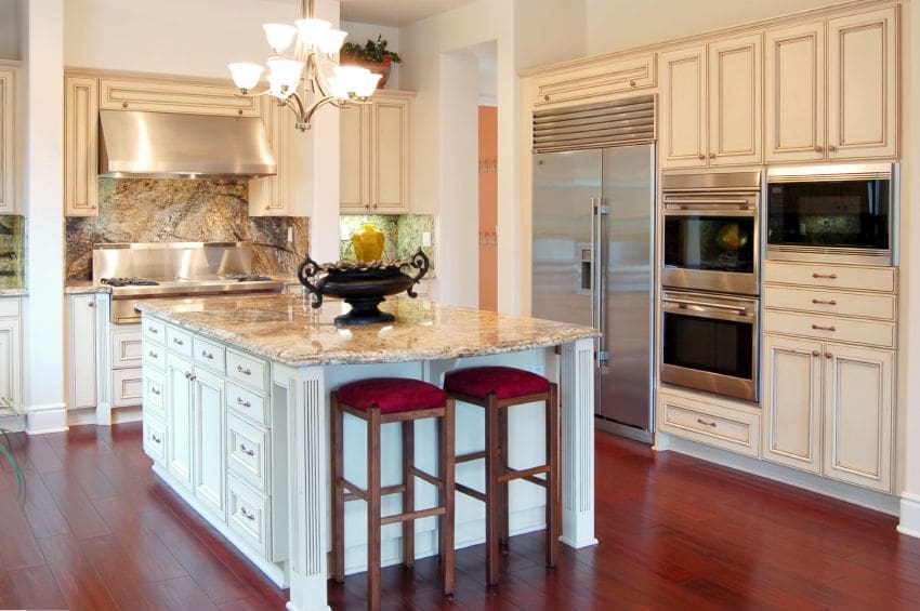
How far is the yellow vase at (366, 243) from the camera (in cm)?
409.4
